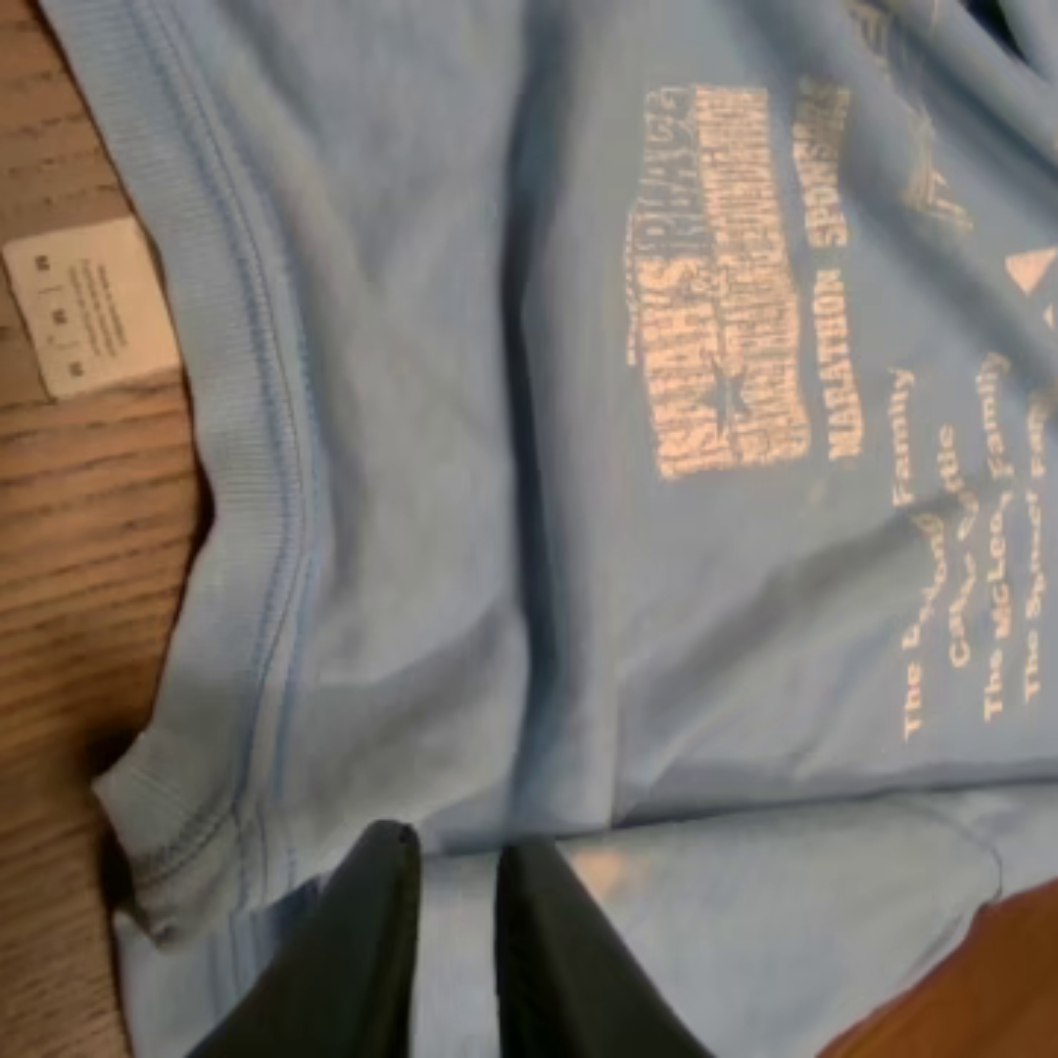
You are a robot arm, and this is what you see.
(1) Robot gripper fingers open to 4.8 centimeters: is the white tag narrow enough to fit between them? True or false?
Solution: True
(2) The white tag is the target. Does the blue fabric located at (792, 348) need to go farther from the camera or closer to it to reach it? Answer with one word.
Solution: Closer
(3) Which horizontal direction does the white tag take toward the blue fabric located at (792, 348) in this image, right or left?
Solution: Right
